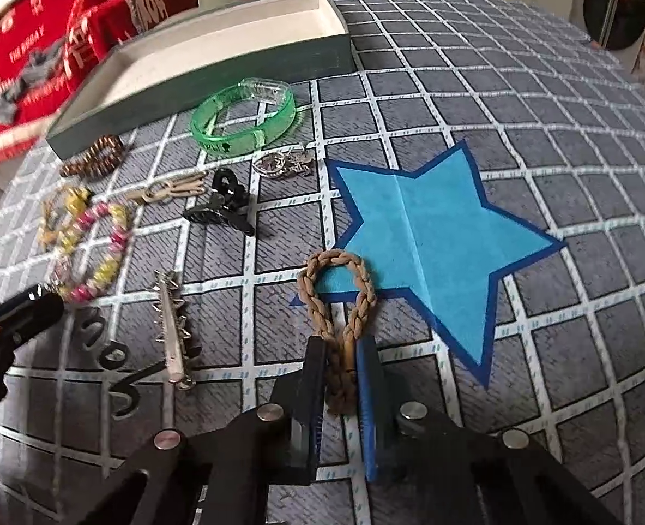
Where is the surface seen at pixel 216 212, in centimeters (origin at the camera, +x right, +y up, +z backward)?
(-5.2, 2.4, -15.7)

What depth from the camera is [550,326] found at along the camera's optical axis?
12.1cm

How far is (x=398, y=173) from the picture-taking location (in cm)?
17.5

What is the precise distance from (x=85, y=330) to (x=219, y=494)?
150mm

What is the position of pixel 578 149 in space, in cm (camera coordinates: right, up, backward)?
(17.5, 7.9, -17.2)

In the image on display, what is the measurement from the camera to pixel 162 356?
139 mm

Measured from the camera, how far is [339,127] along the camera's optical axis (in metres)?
0.201

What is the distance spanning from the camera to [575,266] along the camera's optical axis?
5.23 inches

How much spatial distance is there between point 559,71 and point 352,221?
0.282 m

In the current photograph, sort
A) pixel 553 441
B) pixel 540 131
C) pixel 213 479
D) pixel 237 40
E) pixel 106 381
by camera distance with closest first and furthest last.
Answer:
1. pixel 213 479
2. pixel 553 441
3. pixel 106 381
4. pixel 540 131
5. pixel 237 40

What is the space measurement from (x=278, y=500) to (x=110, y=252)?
0.162 m

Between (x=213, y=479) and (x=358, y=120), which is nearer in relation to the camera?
(x=213, y=479)

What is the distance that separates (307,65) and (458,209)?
163mm

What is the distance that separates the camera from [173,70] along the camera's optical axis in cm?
29.3

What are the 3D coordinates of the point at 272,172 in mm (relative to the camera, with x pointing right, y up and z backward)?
(-28, 50, -180)

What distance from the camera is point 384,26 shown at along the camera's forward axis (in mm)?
291

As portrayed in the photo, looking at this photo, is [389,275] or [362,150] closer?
[389,275]

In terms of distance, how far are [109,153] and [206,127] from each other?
0.089 meters

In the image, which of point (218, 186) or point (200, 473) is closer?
point (200, 473)

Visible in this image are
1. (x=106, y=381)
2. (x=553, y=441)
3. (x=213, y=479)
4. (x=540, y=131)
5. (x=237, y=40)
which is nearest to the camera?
(x=213, y=479)

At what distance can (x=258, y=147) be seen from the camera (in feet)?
0.655

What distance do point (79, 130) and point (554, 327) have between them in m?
0.369

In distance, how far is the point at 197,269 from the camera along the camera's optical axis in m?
0.160
